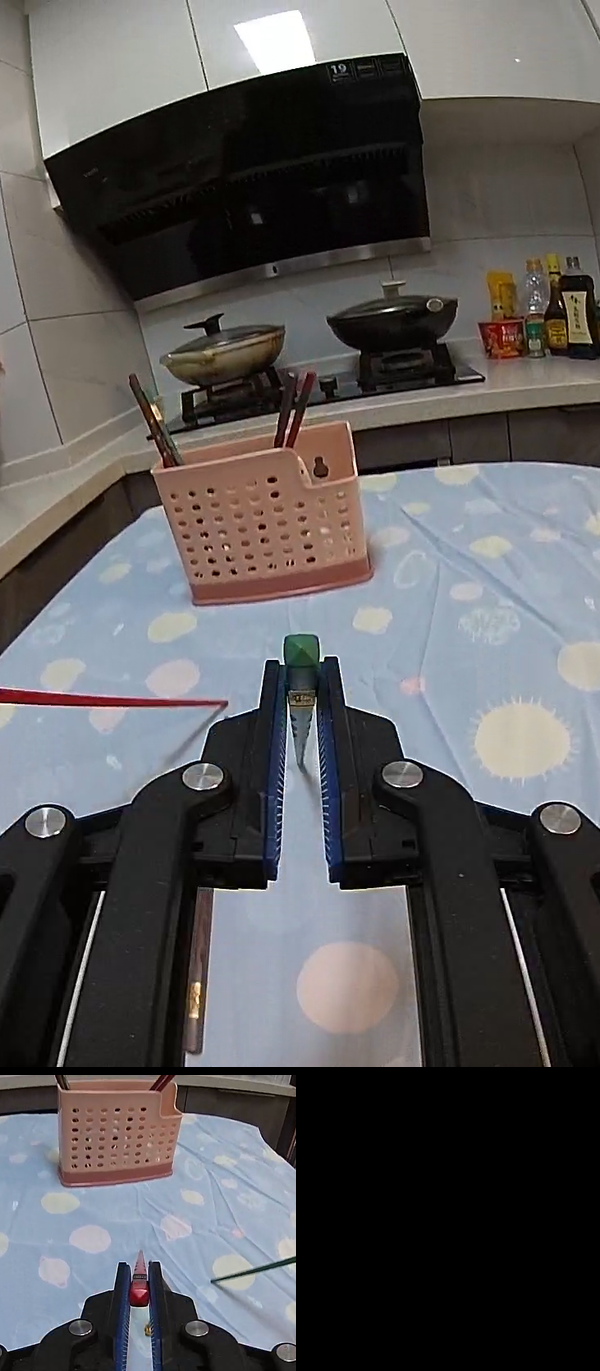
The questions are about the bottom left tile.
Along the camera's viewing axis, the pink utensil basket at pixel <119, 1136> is 16 inches out.
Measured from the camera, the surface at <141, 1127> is 16 inches away.
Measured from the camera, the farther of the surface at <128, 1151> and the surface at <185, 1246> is the surface at <128, 1151>.
